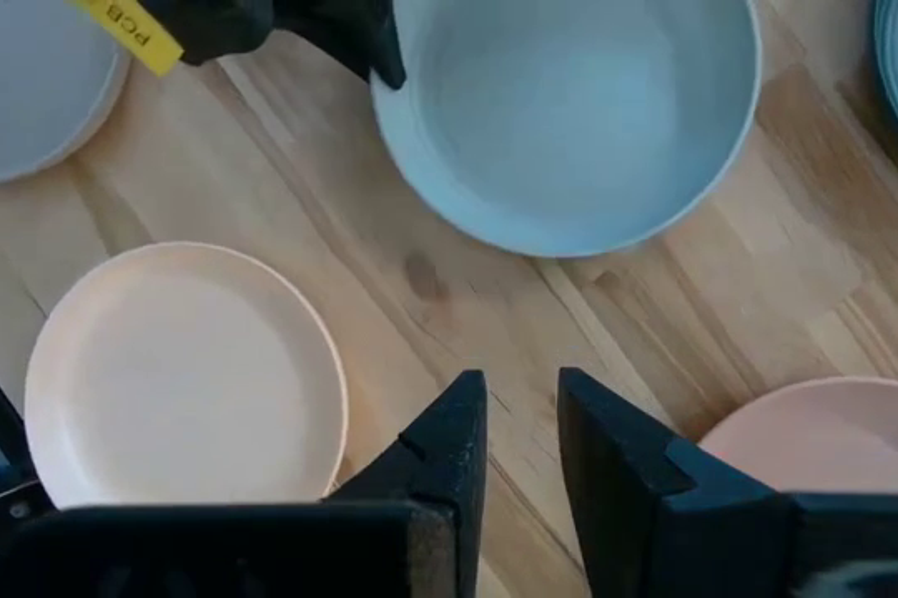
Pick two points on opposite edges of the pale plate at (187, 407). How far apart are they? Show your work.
Actual span ≈ 18.3 cm
Edges: (28, 377), (342, 370)
Span in the image = √((342 - 28)² + (377 - 370)²) = 314 px
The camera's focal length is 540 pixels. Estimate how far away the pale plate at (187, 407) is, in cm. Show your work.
Distance from the camera = focal length × actual span / span in the image = 540 × 18.3 / 314 = 31.5 cm
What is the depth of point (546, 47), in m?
0.300
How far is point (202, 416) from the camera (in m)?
0.316
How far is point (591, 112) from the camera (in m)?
0.298
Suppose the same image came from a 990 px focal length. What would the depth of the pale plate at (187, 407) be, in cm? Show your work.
Distance from the camera = focal length × actual span / span in the image = 990 × 18.3 / 314 = 57.7 cm
